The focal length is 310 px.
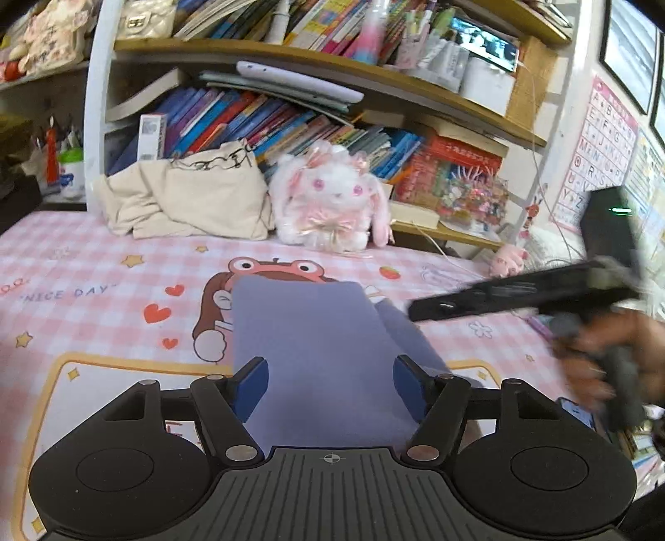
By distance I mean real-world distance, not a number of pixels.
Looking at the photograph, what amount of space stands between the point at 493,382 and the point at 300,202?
38.3cm

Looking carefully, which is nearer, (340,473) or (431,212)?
(340,473)

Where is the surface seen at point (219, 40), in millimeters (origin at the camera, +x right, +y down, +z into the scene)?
(-184, -401, 359)

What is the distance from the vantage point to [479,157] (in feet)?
2.048

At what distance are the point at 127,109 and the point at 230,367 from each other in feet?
1.655

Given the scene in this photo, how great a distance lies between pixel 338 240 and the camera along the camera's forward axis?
1.677ft

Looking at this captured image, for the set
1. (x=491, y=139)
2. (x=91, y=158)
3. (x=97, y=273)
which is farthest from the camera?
(x=491, y=139)

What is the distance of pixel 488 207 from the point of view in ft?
2.122

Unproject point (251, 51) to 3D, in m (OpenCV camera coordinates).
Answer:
(-0.137, -0.396, 0.398)

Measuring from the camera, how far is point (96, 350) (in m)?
0.242

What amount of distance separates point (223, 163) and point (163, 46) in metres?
0.258

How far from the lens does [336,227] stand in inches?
19.67

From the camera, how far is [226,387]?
97 millimetres

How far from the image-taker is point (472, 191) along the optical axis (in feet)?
2.041

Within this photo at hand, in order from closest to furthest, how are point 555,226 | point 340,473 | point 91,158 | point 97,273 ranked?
point 340,473 → point 97,273 → point 91,158 → point 555,226

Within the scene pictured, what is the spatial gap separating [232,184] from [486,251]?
1.907 ft

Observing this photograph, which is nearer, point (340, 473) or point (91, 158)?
point (340, 473)

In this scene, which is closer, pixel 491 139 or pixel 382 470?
pixel 382 470

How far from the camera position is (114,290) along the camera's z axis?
0.317m

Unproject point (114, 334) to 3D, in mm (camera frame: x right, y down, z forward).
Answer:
(-229, 49, 266)

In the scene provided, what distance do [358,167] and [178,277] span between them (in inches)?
12.12

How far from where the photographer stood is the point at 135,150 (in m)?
0.481

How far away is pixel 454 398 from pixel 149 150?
1.911 ft
